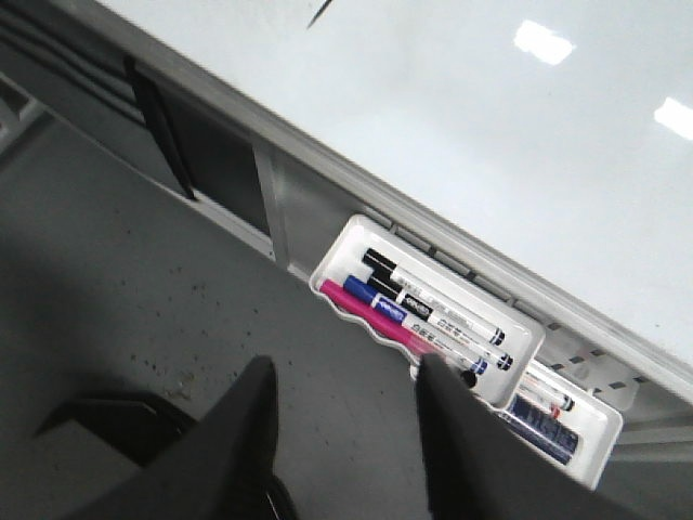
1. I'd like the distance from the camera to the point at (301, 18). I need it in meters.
About 0.323 m from the camera.
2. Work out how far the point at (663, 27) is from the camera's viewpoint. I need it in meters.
0.254 m or so.
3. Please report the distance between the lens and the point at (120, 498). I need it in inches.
Its depth is about 2.6 in.
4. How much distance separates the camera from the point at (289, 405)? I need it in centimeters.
The camera is 110.1 cm from the point at (289, 405).
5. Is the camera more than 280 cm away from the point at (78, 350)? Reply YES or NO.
NO.
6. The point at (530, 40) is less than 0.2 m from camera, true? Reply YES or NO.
NO.
